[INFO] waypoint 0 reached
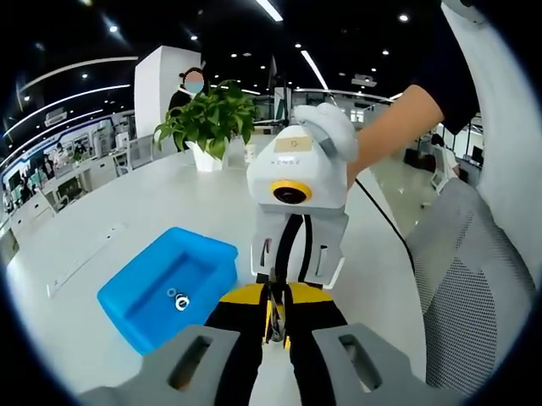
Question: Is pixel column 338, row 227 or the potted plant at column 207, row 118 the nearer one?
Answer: pixel column 338, row 227

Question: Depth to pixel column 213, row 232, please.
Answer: roughly 31.8cm

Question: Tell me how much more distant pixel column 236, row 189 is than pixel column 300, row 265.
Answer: roughly 24.0cm

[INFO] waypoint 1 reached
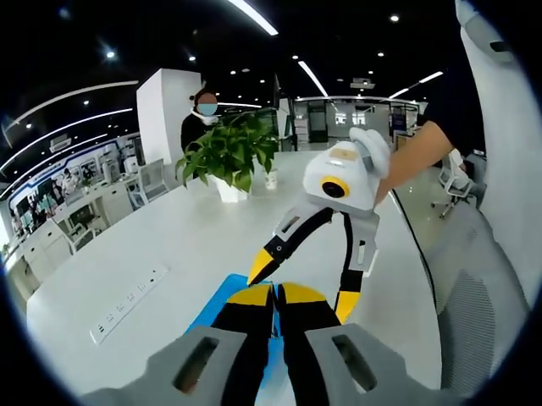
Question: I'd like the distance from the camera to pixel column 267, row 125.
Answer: roughly 62.3cm

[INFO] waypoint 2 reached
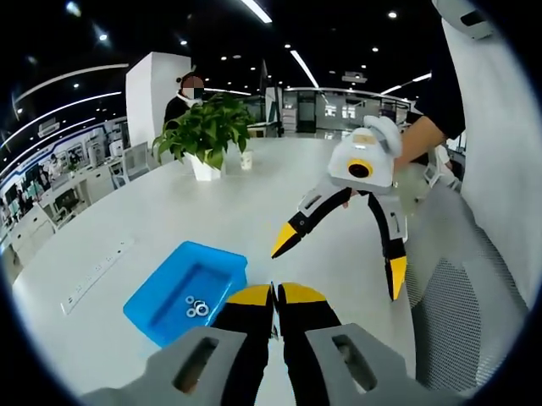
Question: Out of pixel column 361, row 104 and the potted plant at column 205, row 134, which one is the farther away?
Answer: pixel column 361, row 104

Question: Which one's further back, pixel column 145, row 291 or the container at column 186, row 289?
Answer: the container at column 186, row 289

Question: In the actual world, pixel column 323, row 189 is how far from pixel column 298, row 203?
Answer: roughly 25.3cm

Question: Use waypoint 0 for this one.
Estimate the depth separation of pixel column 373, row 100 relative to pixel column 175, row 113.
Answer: roughly 388.0cm

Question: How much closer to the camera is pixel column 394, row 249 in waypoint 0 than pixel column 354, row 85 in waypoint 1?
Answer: 400.6cm

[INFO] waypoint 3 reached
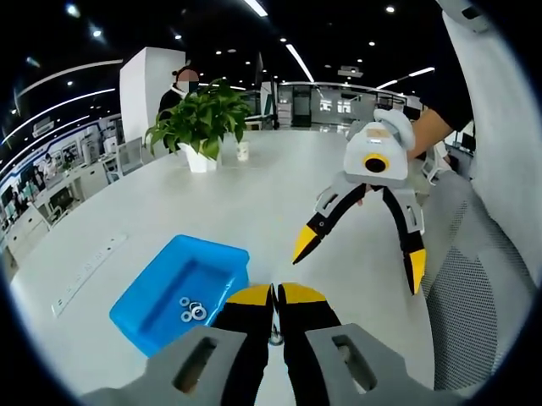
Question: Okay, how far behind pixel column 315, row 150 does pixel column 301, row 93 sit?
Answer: roughly 416.1cm

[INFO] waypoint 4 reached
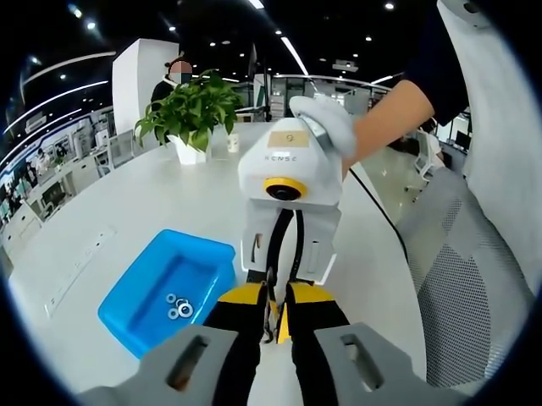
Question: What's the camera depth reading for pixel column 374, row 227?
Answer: roughly 30.2cm

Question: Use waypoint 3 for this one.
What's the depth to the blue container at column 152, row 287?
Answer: roughly 17.7cm

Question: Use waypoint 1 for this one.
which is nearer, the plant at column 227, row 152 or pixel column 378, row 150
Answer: pixel column 378, row 150

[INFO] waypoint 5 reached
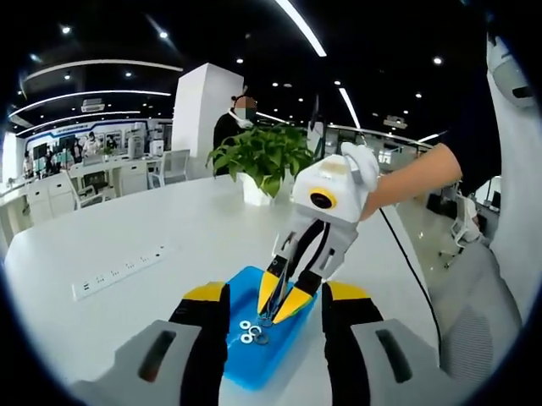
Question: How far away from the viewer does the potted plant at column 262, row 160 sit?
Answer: roughly 59.3cm

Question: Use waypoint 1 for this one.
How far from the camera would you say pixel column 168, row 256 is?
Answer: roughly 40.9cm

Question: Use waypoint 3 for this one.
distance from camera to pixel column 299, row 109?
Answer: roughly 531.9cm

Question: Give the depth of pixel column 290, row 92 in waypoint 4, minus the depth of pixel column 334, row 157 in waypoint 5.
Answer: 489.3cm

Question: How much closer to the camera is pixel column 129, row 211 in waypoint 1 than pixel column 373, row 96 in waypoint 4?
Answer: 260.9cm

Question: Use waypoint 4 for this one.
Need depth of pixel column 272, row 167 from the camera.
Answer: roughly 10.0cm

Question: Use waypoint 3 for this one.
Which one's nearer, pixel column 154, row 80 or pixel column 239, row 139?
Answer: pixel column 239, row 139

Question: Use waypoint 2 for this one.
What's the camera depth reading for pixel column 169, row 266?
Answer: roughly 23.1cm

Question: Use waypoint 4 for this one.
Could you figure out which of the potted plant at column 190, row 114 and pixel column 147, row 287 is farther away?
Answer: the potted plant at column 190, row 114

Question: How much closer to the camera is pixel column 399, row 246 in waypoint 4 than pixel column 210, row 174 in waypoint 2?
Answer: 41.1cm

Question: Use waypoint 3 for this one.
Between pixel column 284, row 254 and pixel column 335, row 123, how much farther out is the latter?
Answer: roughly 497.7cm

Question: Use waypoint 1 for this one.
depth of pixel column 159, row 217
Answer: roughly 64.7cm

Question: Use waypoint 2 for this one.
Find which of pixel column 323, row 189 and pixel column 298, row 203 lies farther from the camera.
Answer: pixel column 298, row 203

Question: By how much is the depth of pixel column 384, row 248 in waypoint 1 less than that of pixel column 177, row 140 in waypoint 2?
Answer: 16.9cm

